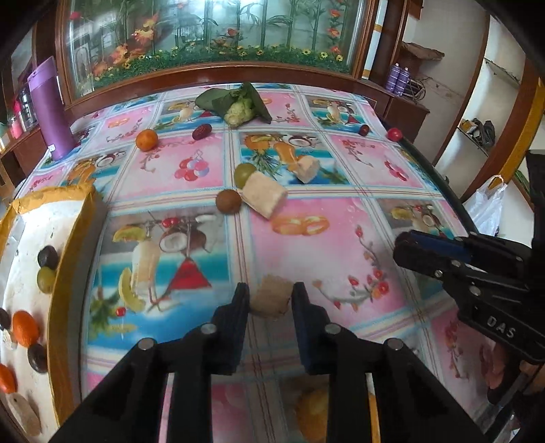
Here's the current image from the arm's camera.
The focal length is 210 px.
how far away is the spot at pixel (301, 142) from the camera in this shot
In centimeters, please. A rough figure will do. 28 centimeters.
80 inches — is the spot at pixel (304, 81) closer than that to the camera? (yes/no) Yes.
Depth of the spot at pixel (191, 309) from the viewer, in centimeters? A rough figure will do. 13 centimeters.
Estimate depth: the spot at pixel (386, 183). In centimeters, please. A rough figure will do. 24 centimeters.
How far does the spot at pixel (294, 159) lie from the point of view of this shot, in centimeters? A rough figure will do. 25 centimeters.
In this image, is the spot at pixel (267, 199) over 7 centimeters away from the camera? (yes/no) Yes.
